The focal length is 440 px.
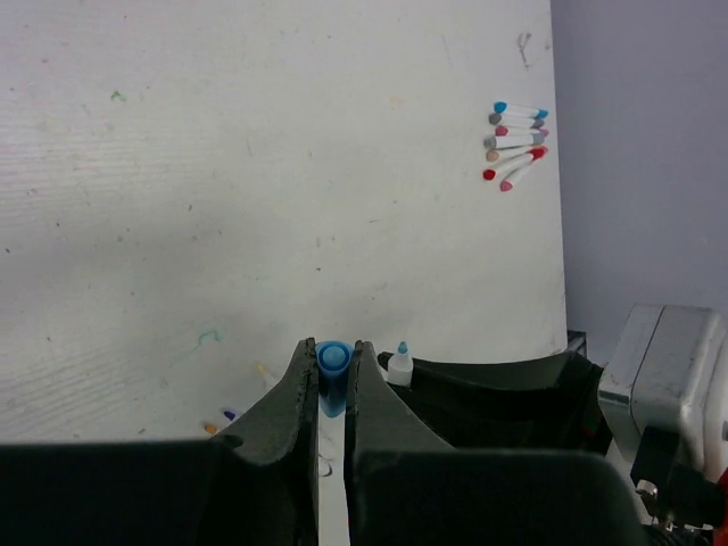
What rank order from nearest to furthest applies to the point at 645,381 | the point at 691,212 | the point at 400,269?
the point at 645,381, the point at 400,269, the point at 691,212

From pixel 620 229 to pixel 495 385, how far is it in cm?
56.5

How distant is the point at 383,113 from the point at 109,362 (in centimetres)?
28.1

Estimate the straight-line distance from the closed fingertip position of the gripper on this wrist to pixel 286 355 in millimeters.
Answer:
188

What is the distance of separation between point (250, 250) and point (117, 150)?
0.320 ft

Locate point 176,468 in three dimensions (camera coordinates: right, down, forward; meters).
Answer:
(-0.017, 0.016, 0.038)

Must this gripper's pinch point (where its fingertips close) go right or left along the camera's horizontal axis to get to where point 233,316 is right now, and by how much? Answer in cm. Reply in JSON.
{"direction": "left", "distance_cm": 8.3}

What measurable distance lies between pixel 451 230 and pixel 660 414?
1.143 ft

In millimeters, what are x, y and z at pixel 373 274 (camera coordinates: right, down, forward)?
(2, -2, 384)

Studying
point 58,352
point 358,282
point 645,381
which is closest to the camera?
point 645,381

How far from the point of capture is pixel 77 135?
0.23 m

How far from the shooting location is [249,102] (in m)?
0.29

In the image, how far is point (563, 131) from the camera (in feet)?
2.20

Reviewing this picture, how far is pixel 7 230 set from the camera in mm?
207

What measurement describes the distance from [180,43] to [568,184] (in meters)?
0.60

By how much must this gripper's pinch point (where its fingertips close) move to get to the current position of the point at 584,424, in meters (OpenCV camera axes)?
(0.091, 0.034, 0.024)

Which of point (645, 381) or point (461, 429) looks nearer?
point (645, 381)

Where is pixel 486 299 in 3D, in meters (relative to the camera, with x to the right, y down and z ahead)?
(0.135, 0.027, 0.521)

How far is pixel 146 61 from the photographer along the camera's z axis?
0.25m

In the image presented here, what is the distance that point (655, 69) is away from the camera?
1.879 ft

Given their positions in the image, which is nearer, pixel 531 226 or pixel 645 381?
pixel 645 381

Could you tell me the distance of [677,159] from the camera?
1.911 ft

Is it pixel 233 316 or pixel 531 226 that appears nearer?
pixel 233 316

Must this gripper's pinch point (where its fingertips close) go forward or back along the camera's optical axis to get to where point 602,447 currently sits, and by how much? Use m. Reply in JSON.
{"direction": "forward", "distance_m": 0.020}

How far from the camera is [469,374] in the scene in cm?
22.0

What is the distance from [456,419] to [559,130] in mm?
603

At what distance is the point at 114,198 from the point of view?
9.38 inches
